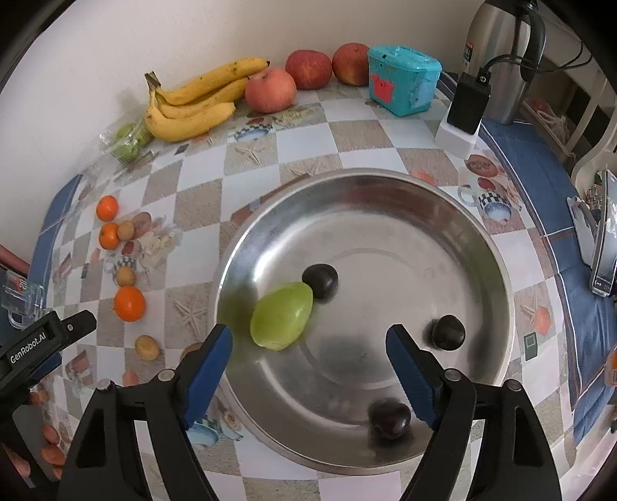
the surface at (214, 308) camera distance (mm): 162
depth at the surface at (368, 246) (mm): 196
depth of the surface at (293, 310) (mm): 155
farther item, the surface at (342, 356) vs the surface at (257, 182): surface at (257, 182)
nearer to lens (the surface at (292, 357) / the surface at (349, 96)): surface at (292, 357)
